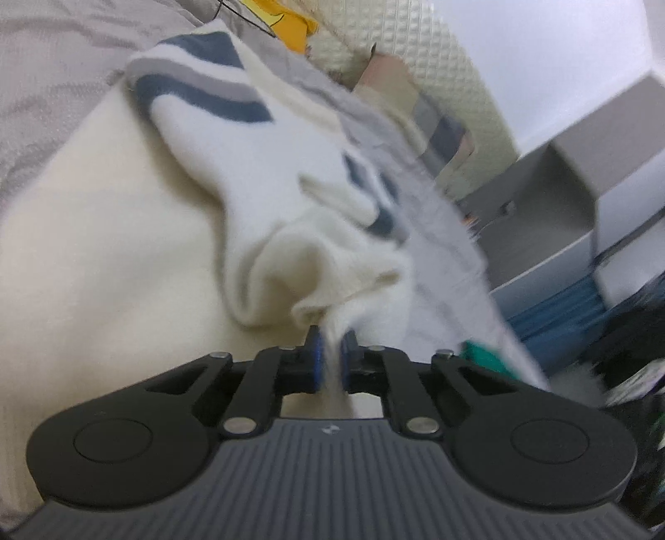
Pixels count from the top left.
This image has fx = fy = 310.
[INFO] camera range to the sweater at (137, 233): 18 centimetres
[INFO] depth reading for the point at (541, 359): 168 centimetres
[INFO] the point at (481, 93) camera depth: 110 centimetres
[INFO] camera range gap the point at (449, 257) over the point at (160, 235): 69 centimetres
